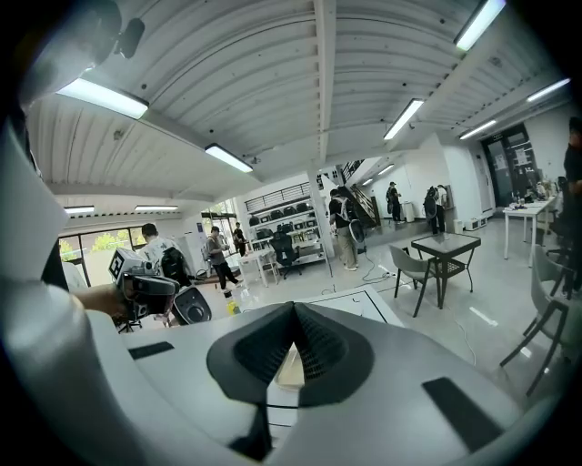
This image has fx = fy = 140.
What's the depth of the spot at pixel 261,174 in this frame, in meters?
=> Approximately 3.900m.
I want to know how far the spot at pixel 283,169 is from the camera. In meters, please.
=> Approximately 3.925m.
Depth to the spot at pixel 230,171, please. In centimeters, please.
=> The spot at pixel 230,171 sits about 316.0cm away.
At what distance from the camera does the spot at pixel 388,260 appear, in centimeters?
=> 264.9cm from the camera.
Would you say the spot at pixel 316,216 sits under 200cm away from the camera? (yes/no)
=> no
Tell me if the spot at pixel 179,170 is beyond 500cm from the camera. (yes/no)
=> no
